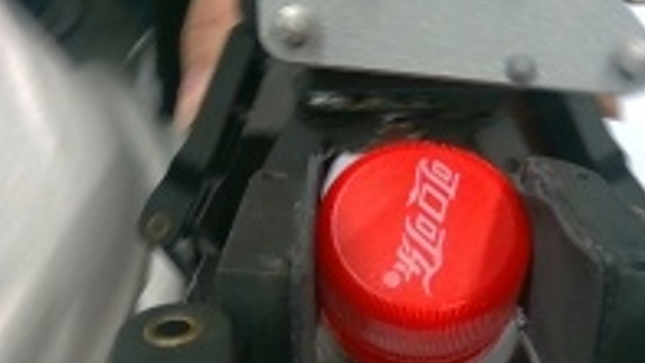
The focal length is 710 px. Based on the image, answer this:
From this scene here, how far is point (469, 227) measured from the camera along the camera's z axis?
9.2 centimetres

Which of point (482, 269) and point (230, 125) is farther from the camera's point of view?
point (230, 125)

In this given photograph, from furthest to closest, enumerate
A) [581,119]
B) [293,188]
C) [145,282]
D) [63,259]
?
[145,282]
[63,259]
[581,119]
[293,188]

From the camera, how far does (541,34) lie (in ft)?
0.33

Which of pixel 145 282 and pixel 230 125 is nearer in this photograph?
pixel 230 125

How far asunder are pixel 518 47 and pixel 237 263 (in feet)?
0.18

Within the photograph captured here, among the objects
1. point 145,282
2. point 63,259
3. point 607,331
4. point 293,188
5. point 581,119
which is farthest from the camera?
point 145,282

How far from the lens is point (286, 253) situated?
7.6cm

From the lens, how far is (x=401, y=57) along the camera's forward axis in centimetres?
10.4

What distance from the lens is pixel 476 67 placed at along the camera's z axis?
103 millimetres

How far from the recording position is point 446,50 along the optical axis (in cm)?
10.3

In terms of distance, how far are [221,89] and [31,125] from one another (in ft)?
0.67

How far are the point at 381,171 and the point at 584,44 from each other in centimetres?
3.5

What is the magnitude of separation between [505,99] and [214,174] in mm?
67

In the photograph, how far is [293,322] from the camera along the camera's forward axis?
0.07 metres

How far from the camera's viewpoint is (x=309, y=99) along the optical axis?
0.15m

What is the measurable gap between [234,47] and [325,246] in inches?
3.10

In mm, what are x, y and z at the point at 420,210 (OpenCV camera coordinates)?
(13, 4, 93)

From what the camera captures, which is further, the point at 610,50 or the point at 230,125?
the point at 230,125

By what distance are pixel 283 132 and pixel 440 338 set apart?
84mm

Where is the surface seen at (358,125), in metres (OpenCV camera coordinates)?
(0.008, -0.012, 0.156)

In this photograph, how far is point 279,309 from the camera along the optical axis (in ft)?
0.24

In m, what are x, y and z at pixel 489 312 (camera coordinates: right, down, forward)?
(0.021, 0.016, 0.087)
